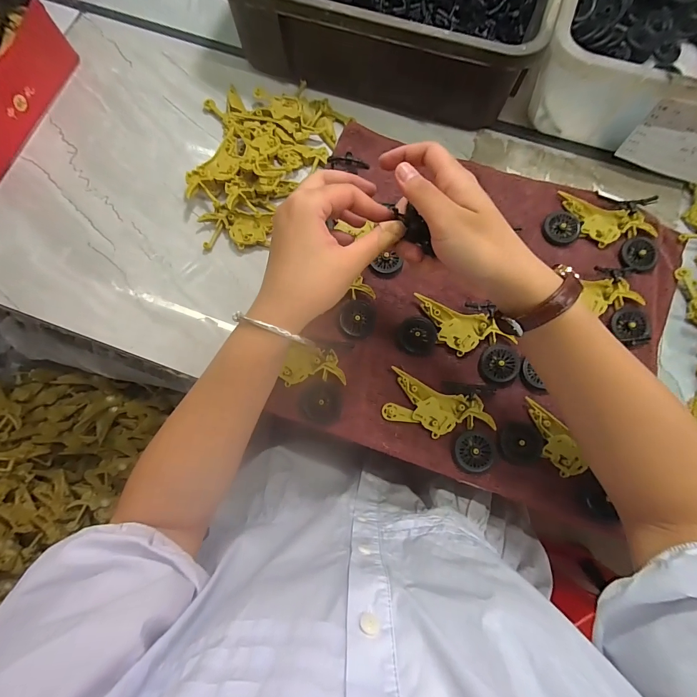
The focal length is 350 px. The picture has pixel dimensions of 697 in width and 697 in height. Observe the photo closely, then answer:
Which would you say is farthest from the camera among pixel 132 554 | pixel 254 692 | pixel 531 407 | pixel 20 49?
pixel 20 49

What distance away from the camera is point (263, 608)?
0.666 ft

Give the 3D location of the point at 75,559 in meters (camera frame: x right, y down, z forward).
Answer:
(-0.158, 0.122, 0.205)

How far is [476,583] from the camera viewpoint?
23.0 centimetres

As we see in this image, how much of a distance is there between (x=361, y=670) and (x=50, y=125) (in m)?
0.611

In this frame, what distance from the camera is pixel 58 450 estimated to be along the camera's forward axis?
0.594 meters

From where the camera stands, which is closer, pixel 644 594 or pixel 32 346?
pixel 644 594

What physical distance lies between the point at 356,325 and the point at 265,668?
0.258m

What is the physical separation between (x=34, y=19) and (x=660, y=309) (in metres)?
0.735

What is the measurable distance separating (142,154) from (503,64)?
0.394 m

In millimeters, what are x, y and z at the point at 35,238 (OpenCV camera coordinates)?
(-341, -120, 385)

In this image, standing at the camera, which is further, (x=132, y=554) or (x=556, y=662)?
(x=132, y=554)

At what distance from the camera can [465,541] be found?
0.948 feet

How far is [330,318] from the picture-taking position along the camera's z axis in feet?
1.154

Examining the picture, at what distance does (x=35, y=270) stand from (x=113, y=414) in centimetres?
29.9

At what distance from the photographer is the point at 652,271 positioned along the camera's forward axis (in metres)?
0.372

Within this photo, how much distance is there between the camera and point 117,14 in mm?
465

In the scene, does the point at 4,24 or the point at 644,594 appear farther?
the point at 4,24

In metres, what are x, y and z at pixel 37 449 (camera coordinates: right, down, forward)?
(-0.495, 0.161, 0.564)

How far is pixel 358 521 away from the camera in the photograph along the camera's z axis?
1.125 feet

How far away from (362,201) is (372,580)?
251 millimetres

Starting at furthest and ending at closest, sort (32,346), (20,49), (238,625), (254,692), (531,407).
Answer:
(32,346)
(20,49)
(531,407)
(238,625)
(254,692)

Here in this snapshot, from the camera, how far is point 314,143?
1.346 feet
